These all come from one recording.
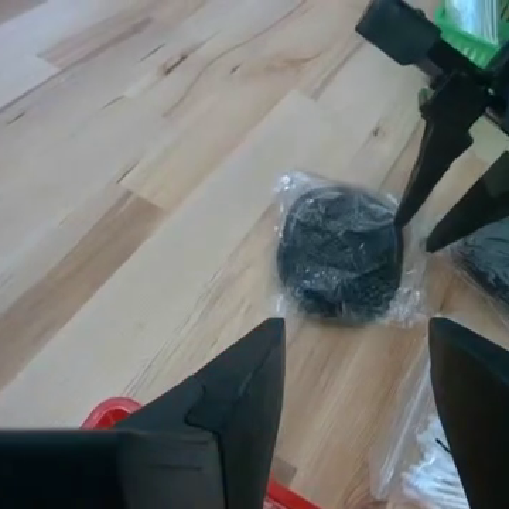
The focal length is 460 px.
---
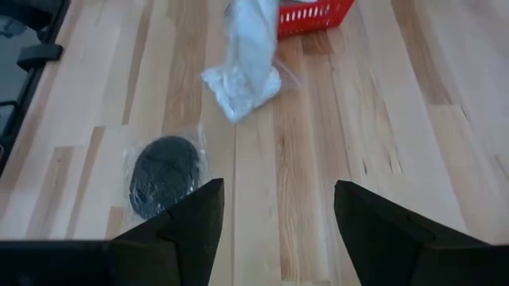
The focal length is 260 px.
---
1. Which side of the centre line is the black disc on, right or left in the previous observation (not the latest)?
right
